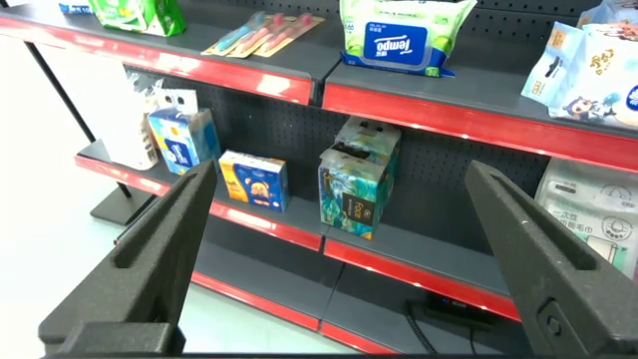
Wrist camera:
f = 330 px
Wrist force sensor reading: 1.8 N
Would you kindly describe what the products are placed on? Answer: They are on dark store-style shelves with red front edges.
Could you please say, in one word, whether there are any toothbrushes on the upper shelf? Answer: Yes
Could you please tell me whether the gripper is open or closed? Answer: It is open.
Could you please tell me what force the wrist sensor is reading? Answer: 1.8 N
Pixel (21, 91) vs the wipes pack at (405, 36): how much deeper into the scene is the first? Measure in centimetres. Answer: Pixel (21, 91) is farther by 122.7 cm.
